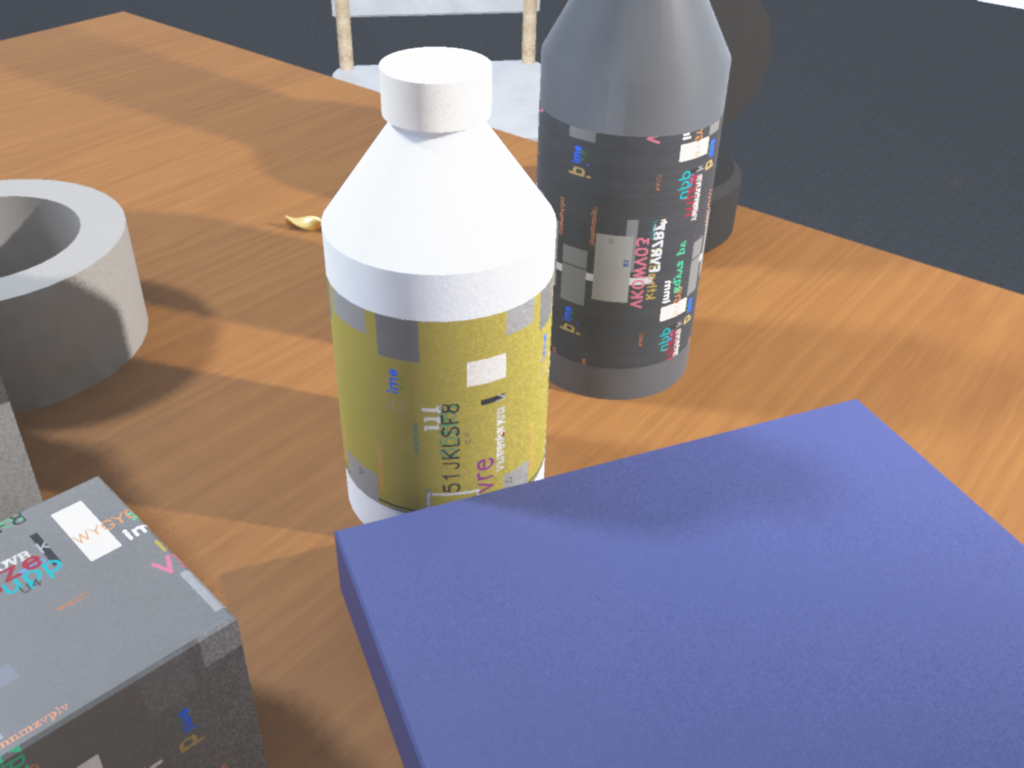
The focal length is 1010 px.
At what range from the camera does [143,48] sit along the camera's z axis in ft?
2.432

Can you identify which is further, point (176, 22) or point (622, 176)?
point (176, 22)

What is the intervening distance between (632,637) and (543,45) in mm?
203

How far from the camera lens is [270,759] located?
263 millimetres

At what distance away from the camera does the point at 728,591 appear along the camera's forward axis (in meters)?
0.280

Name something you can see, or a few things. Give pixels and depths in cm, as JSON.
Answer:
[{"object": "bottle", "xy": [439, 296], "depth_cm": 27.1}]

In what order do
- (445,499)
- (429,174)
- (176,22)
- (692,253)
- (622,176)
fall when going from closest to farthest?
(429,174) → (445,499) → (622,176) → (692,253) → (176,22)

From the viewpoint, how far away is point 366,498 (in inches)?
12.86

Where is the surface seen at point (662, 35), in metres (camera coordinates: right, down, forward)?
(0.048, -0.111, 0.321)

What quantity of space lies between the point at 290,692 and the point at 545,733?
0.263 ft

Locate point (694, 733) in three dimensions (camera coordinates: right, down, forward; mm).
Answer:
(44, 84, 242)

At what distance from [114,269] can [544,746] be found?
26.0 cm

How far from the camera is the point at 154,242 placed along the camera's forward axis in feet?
1.625

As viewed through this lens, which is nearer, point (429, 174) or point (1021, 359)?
point (429, 174)

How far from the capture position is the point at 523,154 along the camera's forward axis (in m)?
0.594

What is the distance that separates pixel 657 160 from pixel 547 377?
84 mm

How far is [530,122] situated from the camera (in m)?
1.843

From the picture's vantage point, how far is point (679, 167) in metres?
0.343
